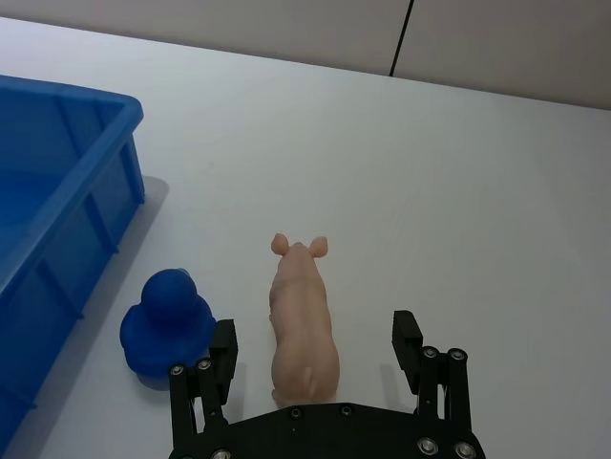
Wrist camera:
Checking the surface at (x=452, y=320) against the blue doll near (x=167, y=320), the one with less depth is the blue doll near (x=167, y=320).
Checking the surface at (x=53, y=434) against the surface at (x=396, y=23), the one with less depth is the surface at (x=53, y=434).
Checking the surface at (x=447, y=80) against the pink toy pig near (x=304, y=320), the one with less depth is the pink toy pig near (x=304, y=320).
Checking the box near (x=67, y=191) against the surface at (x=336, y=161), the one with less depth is the box near (x=67, y=191).
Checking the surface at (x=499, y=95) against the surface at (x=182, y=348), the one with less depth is the surface at (x=182, y=348).
